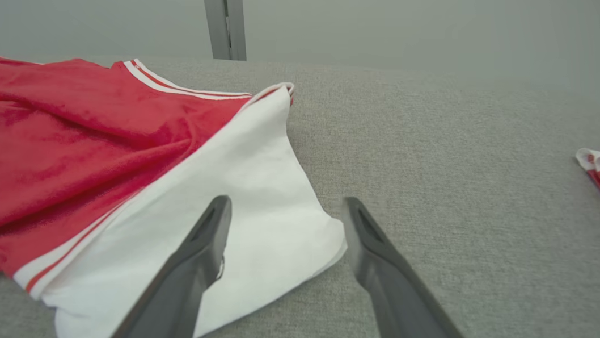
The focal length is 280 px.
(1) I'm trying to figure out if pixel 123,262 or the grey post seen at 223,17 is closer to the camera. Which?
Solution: Pixel 123,262, it seems.
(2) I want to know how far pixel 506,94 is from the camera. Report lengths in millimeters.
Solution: The depth is 304 mm.
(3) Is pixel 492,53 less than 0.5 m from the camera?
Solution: Nope.
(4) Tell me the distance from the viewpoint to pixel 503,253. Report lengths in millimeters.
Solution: Somewhere near 152 mm.
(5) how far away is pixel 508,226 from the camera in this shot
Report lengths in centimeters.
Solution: Estimated at 16.5 cm.
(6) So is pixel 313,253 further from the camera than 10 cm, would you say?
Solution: Yep.
